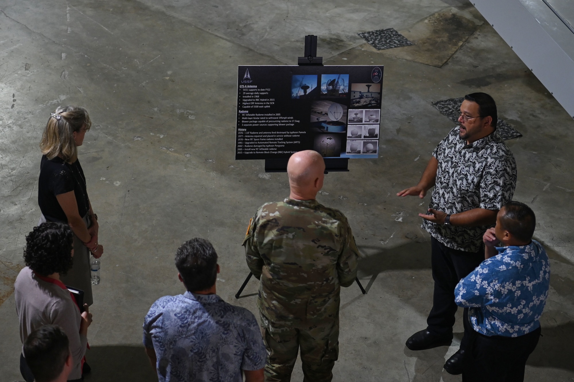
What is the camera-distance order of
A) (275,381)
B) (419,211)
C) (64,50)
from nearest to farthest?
(275,381)
(419,211)
(64,50)

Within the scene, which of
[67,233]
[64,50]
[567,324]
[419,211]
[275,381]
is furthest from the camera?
[64,50]

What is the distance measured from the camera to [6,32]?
7.87 metres

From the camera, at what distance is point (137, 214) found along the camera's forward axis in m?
5.08

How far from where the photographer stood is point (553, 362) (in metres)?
3.92

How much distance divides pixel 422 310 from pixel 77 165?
2.68 meters

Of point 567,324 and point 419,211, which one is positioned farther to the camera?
point 419,211

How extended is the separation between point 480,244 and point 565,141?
3567 mm

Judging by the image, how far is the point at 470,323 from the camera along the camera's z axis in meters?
3.25

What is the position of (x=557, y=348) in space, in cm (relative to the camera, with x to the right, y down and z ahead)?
(192, 112, 402)

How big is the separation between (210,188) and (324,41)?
3.75m

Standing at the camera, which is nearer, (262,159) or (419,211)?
(262,159)

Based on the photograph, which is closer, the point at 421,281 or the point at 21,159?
the point at 421,281

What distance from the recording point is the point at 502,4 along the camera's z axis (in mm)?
3482

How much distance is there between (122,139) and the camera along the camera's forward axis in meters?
6.02

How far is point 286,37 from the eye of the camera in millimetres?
8312

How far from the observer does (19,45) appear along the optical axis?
298 inches

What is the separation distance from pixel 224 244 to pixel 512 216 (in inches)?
101

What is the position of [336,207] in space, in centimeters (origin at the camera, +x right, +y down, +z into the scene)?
(46, 16, 530)

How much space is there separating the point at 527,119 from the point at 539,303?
440cm

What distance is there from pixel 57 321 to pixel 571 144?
5852 mm

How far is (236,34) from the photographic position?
8289mm

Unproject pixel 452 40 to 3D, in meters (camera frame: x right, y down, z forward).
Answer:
(2.48, -2.26, 8.48)
